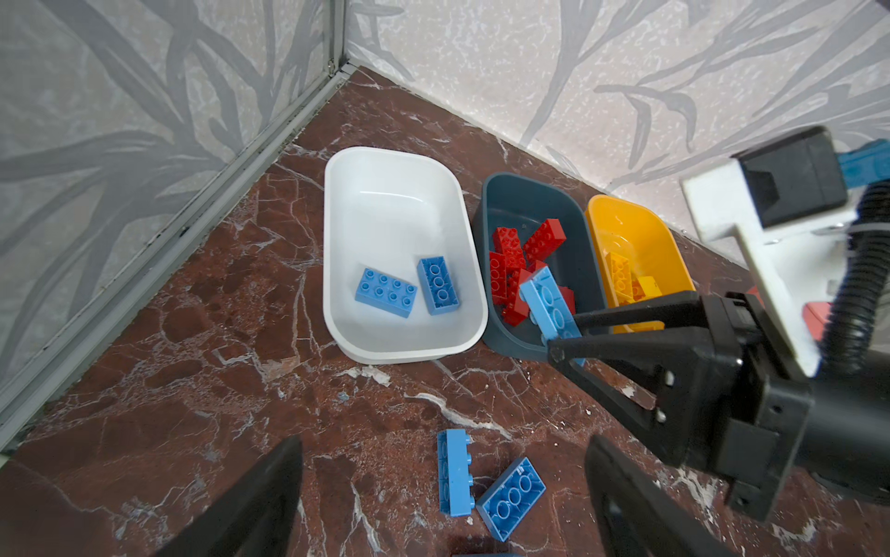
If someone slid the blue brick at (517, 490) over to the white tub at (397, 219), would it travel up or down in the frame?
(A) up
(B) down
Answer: A
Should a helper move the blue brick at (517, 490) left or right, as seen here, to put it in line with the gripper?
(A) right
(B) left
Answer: B
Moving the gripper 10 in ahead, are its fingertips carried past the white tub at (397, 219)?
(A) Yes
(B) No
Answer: B
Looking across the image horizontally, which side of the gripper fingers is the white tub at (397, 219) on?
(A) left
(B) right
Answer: A
